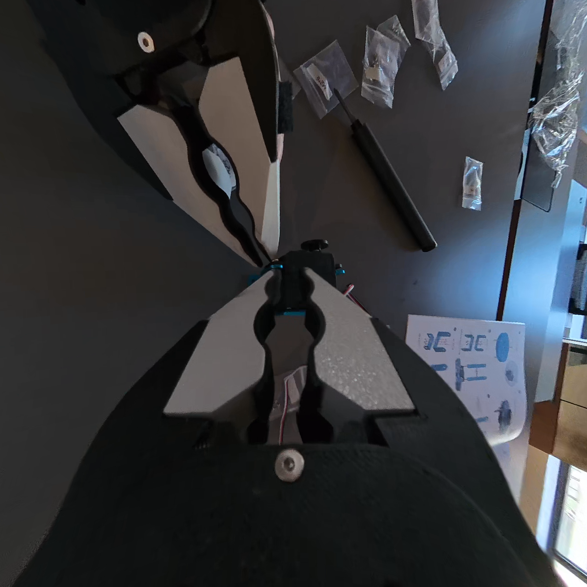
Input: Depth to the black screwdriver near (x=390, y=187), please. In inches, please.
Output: 10.0 inches
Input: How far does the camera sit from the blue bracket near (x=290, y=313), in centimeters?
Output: 16.3 centimeters
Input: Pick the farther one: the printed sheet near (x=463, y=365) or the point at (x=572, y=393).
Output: The point at (x=572, y=393)
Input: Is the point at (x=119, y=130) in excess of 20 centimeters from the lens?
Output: No
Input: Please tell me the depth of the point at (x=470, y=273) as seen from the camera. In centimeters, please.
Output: 34.2 centimeters
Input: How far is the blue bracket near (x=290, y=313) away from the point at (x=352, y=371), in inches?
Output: 3.6 inches
